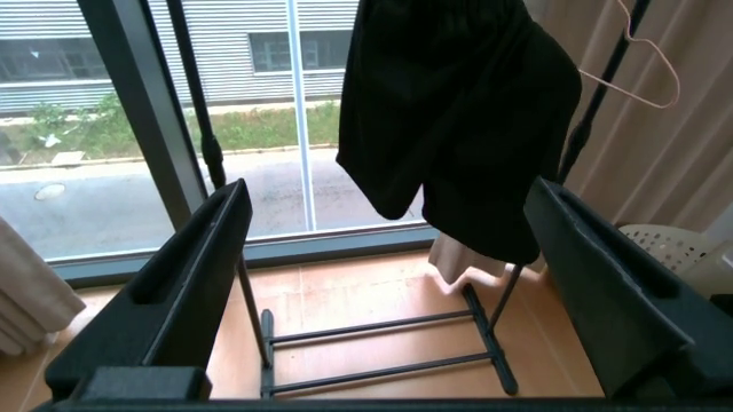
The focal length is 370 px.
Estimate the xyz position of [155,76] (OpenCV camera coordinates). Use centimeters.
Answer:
(-54.2, -34.0, 96.5)

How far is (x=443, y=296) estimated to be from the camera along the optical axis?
1399mm

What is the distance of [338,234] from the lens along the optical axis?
60.95 inches

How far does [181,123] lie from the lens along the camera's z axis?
1127 mm

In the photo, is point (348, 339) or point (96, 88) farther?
point (348, 339)

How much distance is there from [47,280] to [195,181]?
58.7 centimetres

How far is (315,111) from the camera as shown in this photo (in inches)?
48.11

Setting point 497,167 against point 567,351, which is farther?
point 567,351

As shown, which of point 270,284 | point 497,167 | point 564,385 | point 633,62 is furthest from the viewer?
point 270,284

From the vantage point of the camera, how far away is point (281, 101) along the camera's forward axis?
1171 mm

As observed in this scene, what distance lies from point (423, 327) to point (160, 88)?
1103 mm

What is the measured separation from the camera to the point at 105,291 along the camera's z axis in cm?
137.3

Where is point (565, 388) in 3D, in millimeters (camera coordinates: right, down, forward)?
(641, 580, 1179)

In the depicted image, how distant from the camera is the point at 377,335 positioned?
1.284 m

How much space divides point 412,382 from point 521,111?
933 millimetres

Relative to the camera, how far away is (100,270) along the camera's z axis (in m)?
1.380

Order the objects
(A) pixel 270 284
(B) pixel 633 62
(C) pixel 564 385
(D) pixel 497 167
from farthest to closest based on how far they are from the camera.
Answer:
(A) pixel 270 284 → (C) pixel 564 385 → (B) pixel 633 62 → (D) pixel 497 167

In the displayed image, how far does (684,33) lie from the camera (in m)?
0.924

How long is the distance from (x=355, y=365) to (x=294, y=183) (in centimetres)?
67.0

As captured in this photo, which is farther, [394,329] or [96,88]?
[394,329]

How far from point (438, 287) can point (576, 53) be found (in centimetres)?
89.5

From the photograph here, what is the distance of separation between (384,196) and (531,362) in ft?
2.792

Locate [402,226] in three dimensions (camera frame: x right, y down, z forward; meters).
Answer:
(0.164, 0.082, 1.586)
